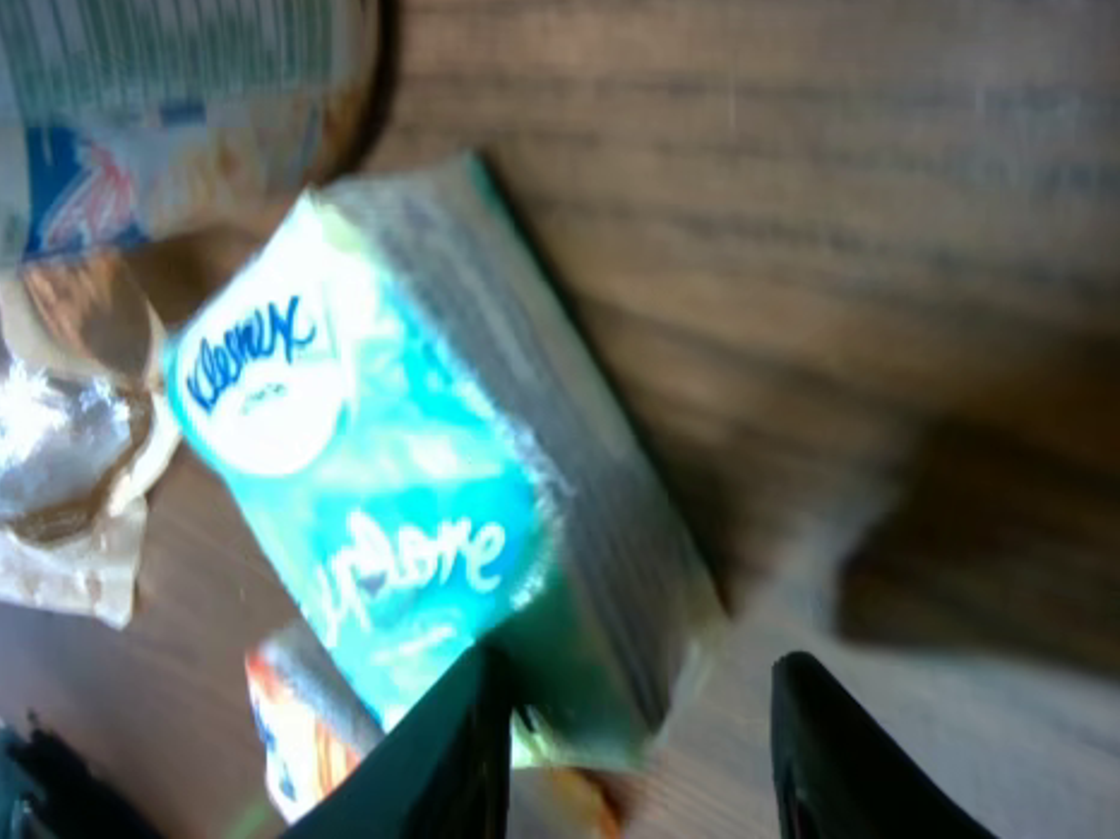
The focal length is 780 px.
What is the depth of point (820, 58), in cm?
7.2
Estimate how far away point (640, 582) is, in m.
0.089
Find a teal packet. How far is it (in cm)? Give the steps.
Pixel: (404, 421)
Endpoints: (287, 220), (597, 766)
Size in the image = sqrt((597 - 287)^2 + (766 - 220)^2) = 628 px
True size ≈ 6.9 cm
Distance from the camera = focal length * true size / size in the image = 780 * 6.9 / 628 = 8.6 cm
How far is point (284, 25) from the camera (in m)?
0.082
